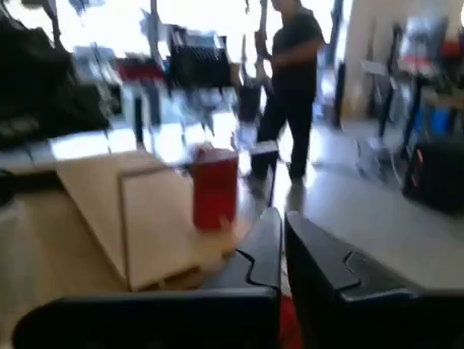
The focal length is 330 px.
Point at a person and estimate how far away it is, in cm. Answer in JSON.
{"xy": [287, 75], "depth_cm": 228.5}
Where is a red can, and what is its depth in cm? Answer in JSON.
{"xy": [213, 187], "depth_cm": 43.4}
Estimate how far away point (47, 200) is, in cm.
60.4
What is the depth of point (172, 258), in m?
0.406
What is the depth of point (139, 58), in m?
2.483
